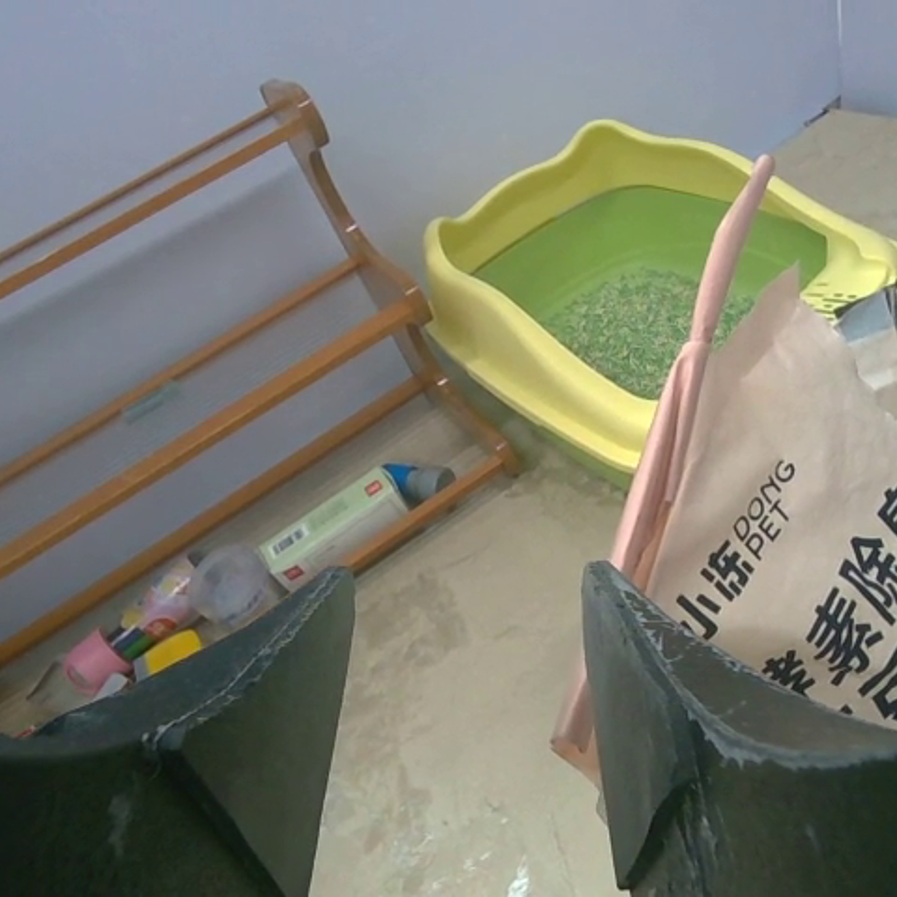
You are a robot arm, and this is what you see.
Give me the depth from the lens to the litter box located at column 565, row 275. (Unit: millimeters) Along the camera's viewing axis, the litter box located at column 565, row 275 is 746 millimeters out.
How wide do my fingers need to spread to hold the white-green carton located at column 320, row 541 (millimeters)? Measured across, the white-green carton located at column 320, row 541 comes to 42 millimeters.
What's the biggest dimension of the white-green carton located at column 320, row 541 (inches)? The true length of the white-green carton located at column 320, row 541, not its pixel size, is 4.3 inches.
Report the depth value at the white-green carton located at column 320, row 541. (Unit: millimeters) Looking through the camera, the white-green carton located at column 320, row 541 is about 547 millimeters away.
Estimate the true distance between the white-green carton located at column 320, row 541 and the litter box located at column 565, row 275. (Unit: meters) Straight-line distance, the white-green carton located at column 320, row 541 to the litter box located at column 565, row 275: 0.376 meters.
